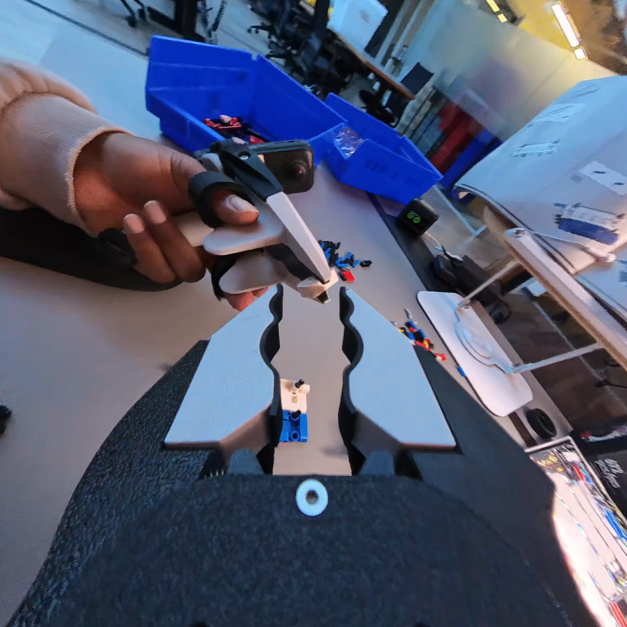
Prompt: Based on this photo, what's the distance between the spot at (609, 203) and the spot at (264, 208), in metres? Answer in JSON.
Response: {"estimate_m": 0.390}

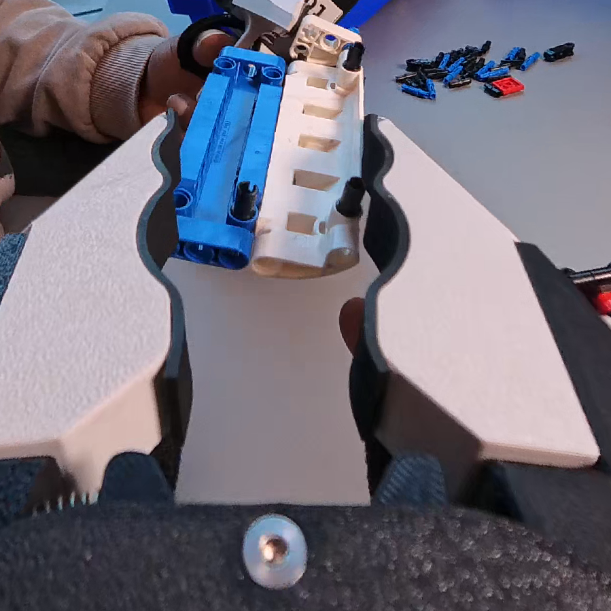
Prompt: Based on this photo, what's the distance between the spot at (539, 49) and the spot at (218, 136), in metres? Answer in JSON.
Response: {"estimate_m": 0.380}

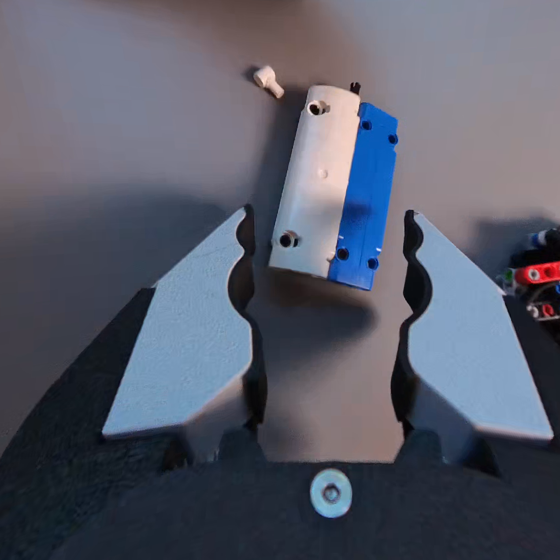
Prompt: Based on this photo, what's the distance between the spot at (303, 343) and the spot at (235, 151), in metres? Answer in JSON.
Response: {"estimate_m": 0.096}

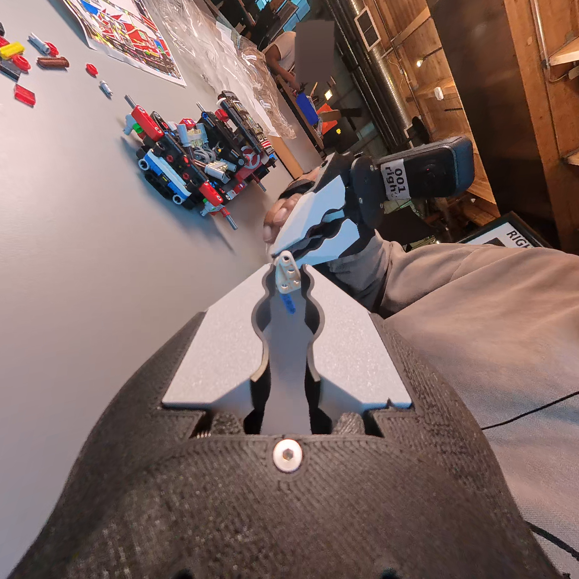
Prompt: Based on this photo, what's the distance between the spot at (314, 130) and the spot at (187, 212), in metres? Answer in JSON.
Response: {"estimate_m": 2.755}

